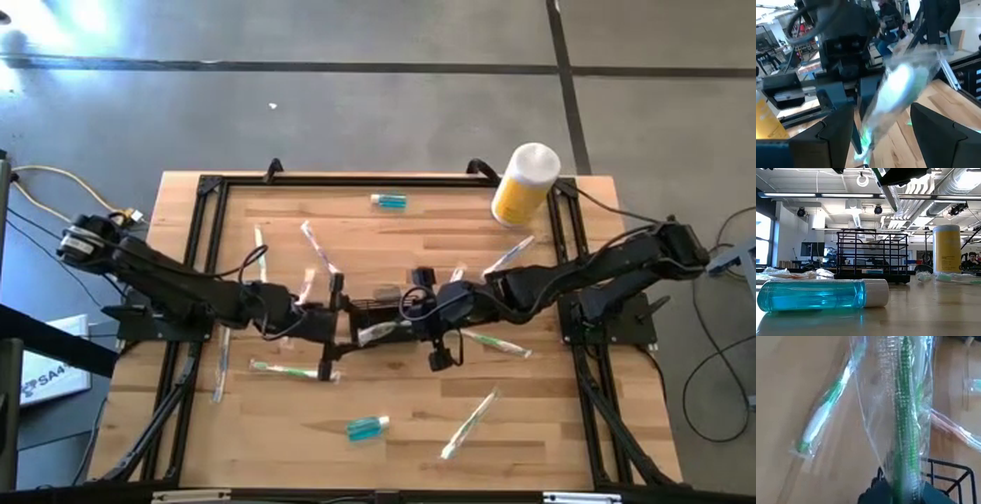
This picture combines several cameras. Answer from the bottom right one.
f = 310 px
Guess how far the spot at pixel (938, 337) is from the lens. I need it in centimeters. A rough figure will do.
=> 53
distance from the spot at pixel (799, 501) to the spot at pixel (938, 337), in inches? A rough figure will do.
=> 14
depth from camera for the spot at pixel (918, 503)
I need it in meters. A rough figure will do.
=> 0.09
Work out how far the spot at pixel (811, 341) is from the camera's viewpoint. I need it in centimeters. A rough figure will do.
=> 45
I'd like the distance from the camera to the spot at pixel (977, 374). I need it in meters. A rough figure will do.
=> 0.49
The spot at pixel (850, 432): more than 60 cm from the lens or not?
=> nope
